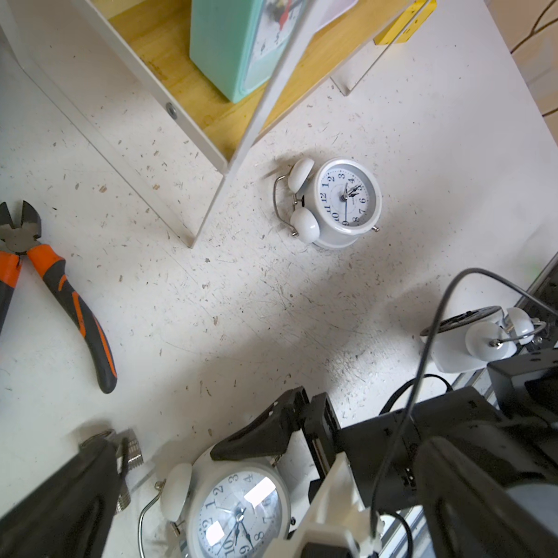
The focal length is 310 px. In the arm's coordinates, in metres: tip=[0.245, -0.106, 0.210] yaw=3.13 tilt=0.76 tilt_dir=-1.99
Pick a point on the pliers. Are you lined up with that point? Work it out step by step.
Pliers: at (3, 272)
Going straight down, the gripper lands at: (189, 386)
Offset right in the image ≈ -0.140 m
Offset up in the image ≈ 0.081 m
Image right, in the arm's axes = (cos(yaw), sin(yaw)) = (cos(3.13), sin(3.13)) = (-1.000, 0.012)
Image up, in the arm's axes = (-sin(yaw), cos(yaw)) = (-0.012, -1.000)
Move = offset right * image right + offset up * image up = -0.140 * (-1.000, 0.012) + 0.081 * (-0.012, -1.000) = (0.139, -0.083) m
Target = tip + move = (0.245, -0.106) + (0.139, -0.083) = (0.384, -0.189) m
Length of the move = sqrt(0.139^2 + (-0.083)^2) = 0.162 m
Lined up (within 0.02 m)? 0.162 >= 0.02, so no
